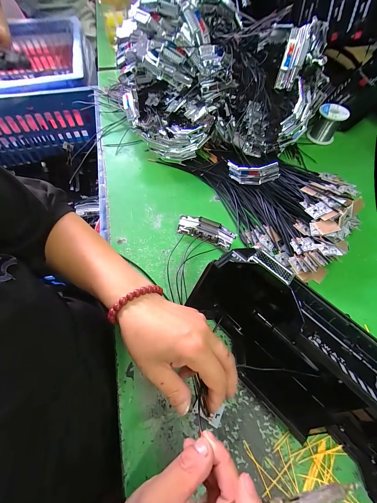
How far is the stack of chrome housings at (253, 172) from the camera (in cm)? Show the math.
Endpoints: (228, 172), (279, 173)
Actual span: about 9.6 cm
Apparent span = sqrt((279 - 228)^2 + (173 - 172)^2) = 51 px
Focal length: about 210 px
Distance from the camera = focal length * actual span / apparent span = 210 * 9.6 / 51 = 39.5 cm
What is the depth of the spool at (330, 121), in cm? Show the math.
Endpoints: (340, 104), (314, 143)
Actual span: about 11.0 cm
Apparent span = sqrt((340 - 314)^2 + (143 - 104)^2) = 47 px
Distance from the camera = focal length * actual span / apparent span = 210 * 11.0 / 47 = 49.1 cm
